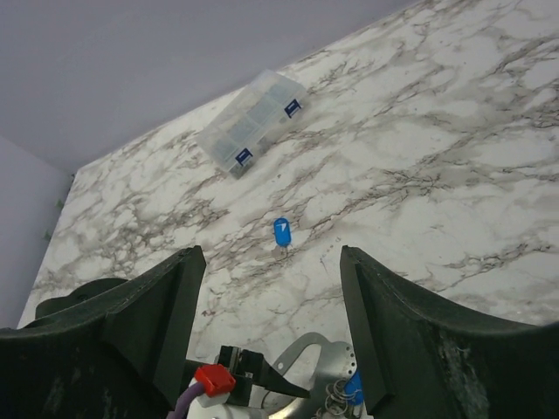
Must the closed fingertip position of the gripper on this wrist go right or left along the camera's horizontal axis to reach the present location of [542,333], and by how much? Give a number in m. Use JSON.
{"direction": "right", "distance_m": 0.035}

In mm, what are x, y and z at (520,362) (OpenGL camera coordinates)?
(30, -19, -42)

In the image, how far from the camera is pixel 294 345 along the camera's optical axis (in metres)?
0.416

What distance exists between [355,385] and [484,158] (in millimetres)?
308

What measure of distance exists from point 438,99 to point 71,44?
0.695 meters

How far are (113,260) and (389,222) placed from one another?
53.4 centimetres

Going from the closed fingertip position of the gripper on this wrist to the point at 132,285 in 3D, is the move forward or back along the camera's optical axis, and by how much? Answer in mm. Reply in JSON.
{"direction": "back", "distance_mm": 48}

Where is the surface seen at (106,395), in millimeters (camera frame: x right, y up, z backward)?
(-37, -39, -71)

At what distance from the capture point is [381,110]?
533 mm

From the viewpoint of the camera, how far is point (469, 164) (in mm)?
422

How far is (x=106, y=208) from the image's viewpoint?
2.584 ft

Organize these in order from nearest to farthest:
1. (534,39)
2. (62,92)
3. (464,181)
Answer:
(464,181) → (534,39) → (62,92)

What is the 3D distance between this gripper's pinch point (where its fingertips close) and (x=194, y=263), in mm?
32

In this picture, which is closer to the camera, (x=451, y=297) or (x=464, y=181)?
(x=451, y=297)

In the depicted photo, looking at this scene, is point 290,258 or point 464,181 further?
point 290,258

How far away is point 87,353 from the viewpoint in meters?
0.065

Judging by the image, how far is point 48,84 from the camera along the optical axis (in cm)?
75.3

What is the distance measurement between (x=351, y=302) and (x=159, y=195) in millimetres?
647

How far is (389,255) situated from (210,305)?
268mm

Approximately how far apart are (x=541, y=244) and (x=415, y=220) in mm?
128

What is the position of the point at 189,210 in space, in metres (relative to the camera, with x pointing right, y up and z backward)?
(-0.174, 0.002, -0.639)

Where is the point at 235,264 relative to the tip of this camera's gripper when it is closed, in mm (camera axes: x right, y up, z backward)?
(-66, -60, -374)

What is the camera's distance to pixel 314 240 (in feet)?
1.563

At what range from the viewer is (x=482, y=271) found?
0.357m

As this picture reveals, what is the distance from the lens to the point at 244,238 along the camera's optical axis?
538 mm

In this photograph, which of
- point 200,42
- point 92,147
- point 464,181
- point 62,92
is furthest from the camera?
point 92,147

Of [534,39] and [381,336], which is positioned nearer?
[381,336]
